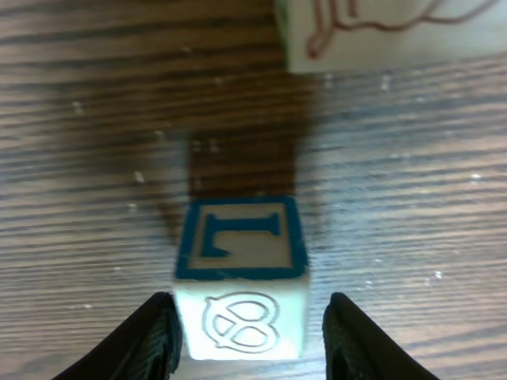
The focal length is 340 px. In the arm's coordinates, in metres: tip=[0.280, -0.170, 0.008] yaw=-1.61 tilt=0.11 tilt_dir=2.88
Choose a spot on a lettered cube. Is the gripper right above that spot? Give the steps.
Lettered cube: pixel (242, 270)
Where the gripper would land: (238, 311)
Gap right in the picture ≈ 0.001 m
Gap up in the picture ≈ 0.025 m
Picture right, in the arm's axes = (cos(yaw), sin(yaw)) = (cos(-1.61), sin(-1.61)) = (-0.039, -0.999)
Picture up, in the arm's axes = (-sin(yaw), cos(yaw)) = (0.999, -0.039)
Move = gap right × picture right + gap up × picture up = 0.001 × (-0.039, -0.999) + 0.025 × (0.999, -0.039) = (0.025, -0.002) m
Goal = tip + move = (0.280, -0.170) + (0.025, -0.002) = (0.305, -0.172) m
Length of the move = √(0.025² + (-0.002)²) = 0.025 m
Lined up (within 0.02 m)? 0.025 ≥ 0.02, so no
